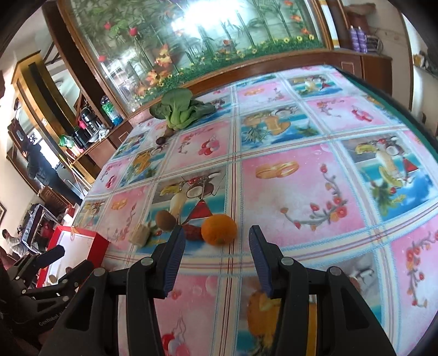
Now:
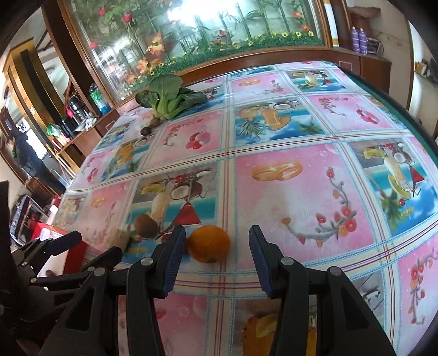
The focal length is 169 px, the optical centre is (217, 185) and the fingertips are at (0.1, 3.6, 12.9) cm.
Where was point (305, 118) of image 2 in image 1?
[303, 122]
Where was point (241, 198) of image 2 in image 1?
[246, 194]
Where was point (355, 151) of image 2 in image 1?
[347, 148]
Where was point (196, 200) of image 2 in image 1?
[208, 198]
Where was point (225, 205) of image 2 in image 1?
[232, 200]
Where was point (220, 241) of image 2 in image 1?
[228, 229]
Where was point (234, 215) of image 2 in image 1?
[241, 207]
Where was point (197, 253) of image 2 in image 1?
[209, 239]
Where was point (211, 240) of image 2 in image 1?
[220, 228]
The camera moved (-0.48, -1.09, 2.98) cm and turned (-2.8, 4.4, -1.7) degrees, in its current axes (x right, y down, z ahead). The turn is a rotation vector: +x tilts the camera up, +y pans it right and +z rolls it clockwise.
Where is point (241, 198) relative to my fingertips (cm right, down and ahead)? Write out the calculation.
Same point in image 1: (246, 194)
Lens distortion: small
Corrected for the turn = (246, 194) rotated by (2.8, -4.4, 1.7) degrees = (233, 186)
Parallax in y = 186 - 198 = -12 px
Pixels from centre = 186 - 185 = 1 px
Depth = (focal length × move down - pixels from centre × move ahead) / parallax = (169 × (-1.09) - 1 × 2.98) / (-12) = (-184.21 - 2.98) / (-12) = -187.19 / (-12) = 15.6 cm
Right of the camera = (x - centre x) × depth / focal length = (241 - 217) × 15.6 / 169 = 2.2 cm
Down from the camera = (y - centre y) × depth / focal length = (198 - 185) × 15.6 / 169 = 1.2 cm
Offset = (right, down, depth) - fingertips = (2.2, 1.2, 15.6) - (0.1, 3.6, 12.9) = (2.1, -2.4, 2.7) cm
If I closed now, would that point be between the fingertips? no
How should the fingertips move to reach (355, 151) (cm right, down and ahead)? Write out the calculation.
Same point in image 1: (347, 148)
Lens distortion: too large to triangulate
Depth ≈ 14.2 cm
Right of the camera ≈ 15.8 cm
Down from the camera ≈ -3.9 cm
Offset = (right, down, depth) - fingertips = (15.8, -3.9, 14.2) - (0.1, 3.6, 12.9) = (15.7, -7.5, 1.3) cm
If I closed now, would that point be between the fingertips? no
